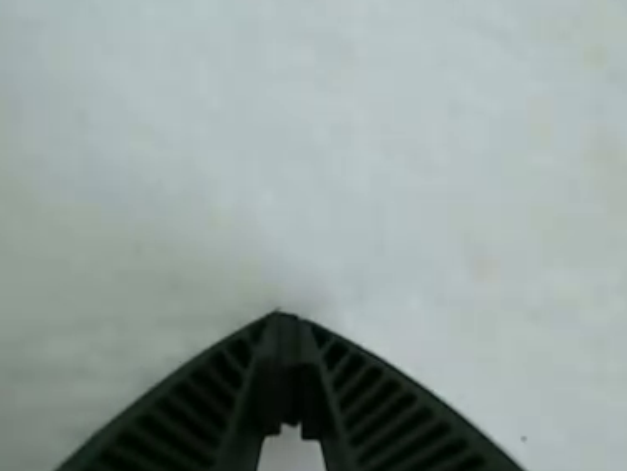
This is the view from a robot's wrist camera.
Query: Between the surface at (17, 450) and the surface at (260, 393), what's closest to the camera?
[A] the surface at (17, 450)
[B] the surface at (260, 393)
Result: [B] the surface at (260, 393)
Query: From where this photo was taken, how far away is the surface at (185, 30)?
[A] 6.1 centimetres
[B] 11.6 centimetres
Result: [B] 11.6 centimetres
Query: what depth is the surface at (2, 215) at
[A] 12.4 centimetres
[B] 25.0 centimetres
Result: [A] 12.4 centimetres
Query: How much distance separates the camera from the surface at (25, 441)?
[A] 13.2 centimetres
[B] 27.4 centimetres
Result: [A] 13.2 centimetres
Query: How far from the camera would you say the surface at (439, 371) is?
[A] 12.3 centimetres
[B] 8.0 centimetres
Result: [A] 12.3 centimetres
